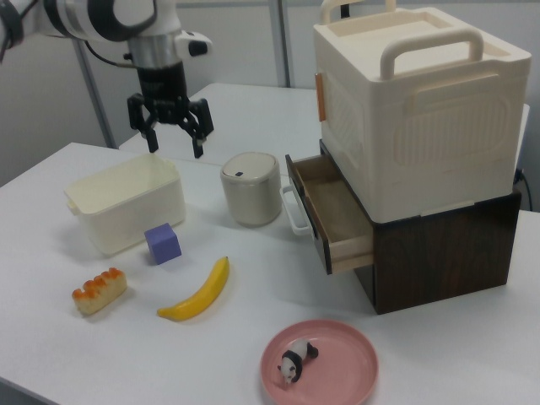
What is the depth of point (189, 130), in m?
0.87
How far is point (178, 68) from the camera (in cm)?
82.3
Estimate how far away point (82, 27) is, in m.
0.70
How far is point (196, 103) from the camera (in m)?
0.84
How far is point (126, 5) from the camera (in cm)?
69.0
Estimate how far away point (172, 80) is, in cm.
82.1
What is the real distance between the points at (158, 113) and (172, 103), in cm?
3.2
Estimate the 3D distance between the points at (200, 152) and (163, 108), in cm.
9.7
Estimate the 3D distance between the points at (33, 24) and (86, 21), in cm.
9.5
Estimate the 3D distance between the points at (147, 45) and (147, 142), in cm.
19.9
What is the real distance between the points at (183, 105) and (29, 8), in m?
0.26
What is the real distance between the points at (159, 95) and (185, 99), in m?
0.05
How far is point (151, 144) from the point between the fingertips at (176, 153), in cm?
4.8
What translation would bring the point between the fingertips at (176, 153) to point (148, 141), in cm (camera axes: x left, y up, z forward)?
4.9, 2.0, -0.7
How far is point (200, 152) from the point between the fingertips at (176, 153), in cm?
5.5
